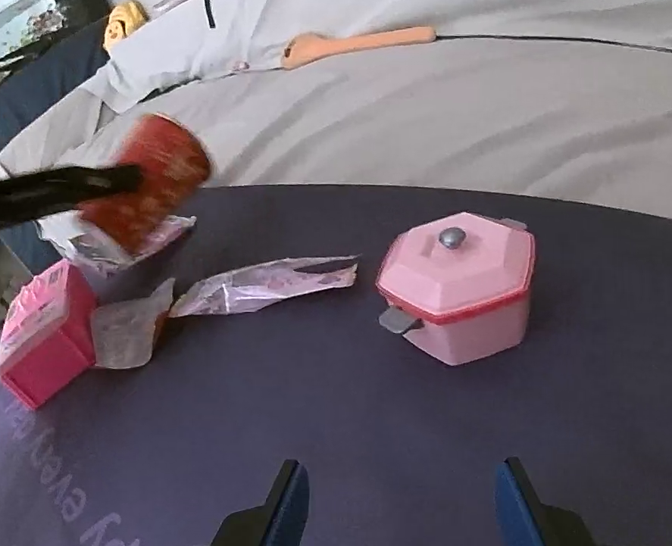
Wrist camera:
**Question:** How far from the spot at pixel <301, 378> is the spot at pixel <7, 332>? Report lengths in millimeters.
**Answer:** 252 mm

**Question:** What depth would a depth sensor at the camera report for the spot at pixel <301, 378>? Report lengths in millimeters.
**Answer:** 215 mm

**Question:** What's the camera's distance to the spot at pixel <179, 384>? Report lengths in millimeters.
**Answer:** 243 mm

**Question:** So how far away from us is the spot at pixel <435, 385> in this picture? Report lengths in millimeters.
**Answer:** 186 mm

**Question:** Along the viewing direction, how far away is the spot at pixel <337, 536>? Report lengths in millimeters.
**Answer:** 148 mm

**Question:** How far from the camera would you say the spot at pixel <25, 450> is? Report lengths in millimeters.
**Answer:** 252 mm

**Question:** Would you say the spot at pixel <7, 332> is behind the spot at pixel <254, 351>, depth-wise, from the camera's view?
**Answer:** yes

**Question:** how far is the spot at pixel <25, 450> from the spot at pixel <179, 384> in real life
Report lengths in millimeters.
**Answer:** 140 mm

